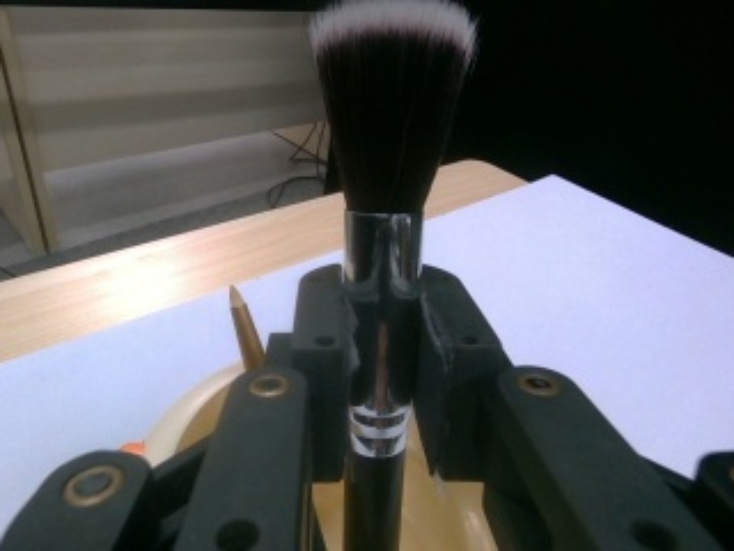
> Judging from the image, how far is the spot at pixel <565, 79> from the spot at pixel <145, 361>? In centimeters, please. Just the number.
102.3
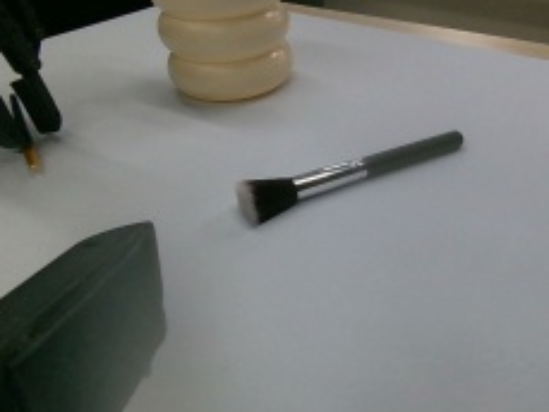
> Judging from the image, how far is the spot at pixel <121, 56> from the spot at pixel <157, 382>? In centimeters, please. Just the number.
41.4
